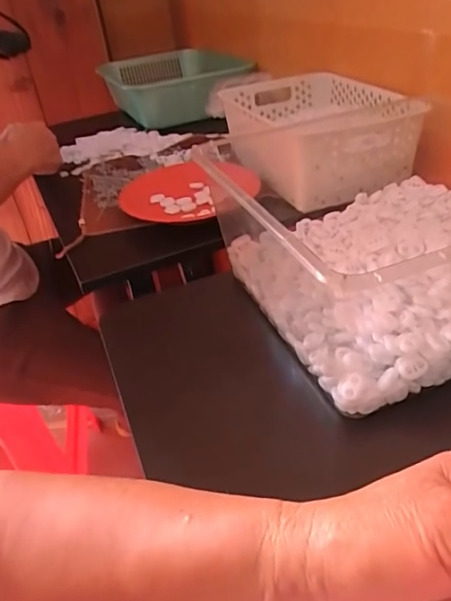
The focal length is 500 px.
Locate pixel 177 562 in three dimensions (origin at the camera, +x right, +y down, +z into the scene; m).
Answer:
(-0.023, 0.129, 0.251)

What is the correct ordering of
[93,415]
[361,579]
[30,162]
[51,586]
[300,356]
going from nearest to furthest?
[361,579], [51,586], [300,356], [30,162], [93,415]

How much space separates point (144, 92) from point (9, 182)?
0.424m

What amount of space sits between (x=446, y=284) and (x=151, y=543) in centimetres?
28.8

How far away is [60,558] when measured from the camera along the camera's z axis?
276 millimetres

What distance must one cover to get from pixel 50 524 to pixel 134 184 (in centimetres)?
54.6

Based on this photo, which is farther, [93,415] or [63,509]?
[93,415]

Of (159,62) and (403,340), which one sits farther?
(159,62)

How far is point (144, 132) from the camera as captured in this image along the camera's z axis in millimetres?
996

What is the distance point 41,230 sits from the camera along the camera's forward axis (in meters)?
1.324

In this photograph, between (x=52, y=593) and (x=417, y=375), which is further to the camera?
(x=417, y=375)

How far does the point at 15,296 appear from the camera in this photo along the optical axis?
0.902 meters

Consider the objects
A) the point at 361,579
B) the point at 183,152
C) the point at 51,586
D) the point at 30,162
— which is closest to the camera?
the point at 361,579

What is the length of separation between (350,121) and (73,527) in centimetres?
50.3

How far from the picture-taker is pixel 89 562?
0.268m

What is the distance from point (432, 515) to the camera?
0.654 feet

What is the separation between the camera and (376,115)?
58.7cm

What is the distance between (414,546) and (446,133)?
59.0 centimetres

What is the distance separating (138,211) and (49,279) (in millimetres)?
381

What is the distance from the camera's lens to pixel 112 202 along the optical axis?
0.734 m

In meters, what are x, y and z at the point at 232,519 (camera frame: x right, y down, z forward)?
(0.004, 0.107, 0.250)

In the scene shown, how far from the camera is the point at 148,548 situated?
25.9 centimetres

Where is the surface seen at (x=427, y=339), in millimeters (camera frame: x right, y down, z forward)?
(149, 29, 368)
